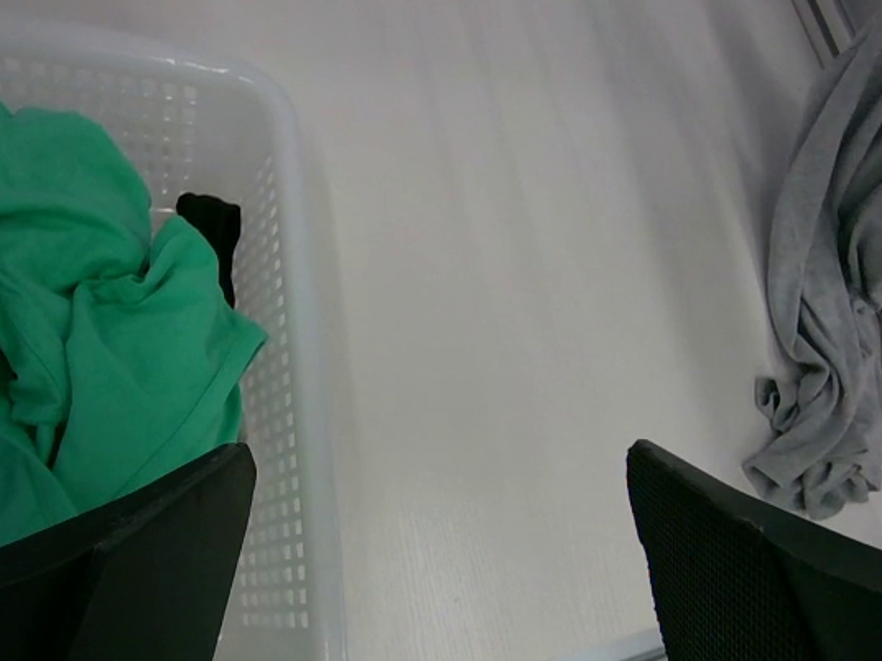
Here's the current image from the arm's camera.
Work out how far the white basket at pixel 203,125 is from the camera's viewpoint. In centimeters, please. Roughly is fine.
About 36 cm.
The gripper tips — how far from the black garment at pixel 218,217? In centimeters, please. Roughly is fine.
About 27 cm.
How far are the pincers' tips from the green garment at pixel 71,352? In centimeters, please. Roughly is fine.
About 17 cm.
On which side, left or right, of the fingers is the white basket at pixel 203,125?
Left.
